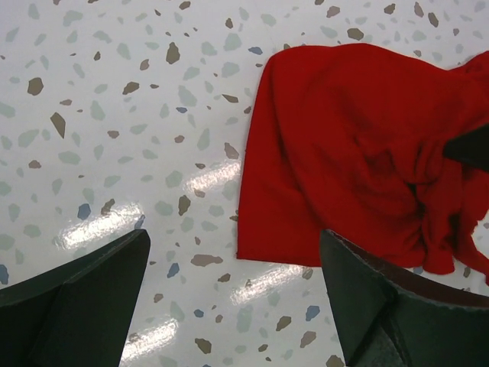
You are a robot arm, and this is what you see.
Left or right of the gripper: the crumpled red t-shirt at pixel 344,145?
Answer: Right.
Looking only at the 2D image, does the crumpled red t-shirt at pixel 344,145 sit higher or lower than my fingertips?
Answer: Higher.
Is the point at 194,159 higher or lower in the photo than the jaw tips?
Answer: Higher.
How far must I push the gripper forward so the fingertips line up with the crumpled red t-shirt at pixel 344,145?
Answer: About 15.1 cm.
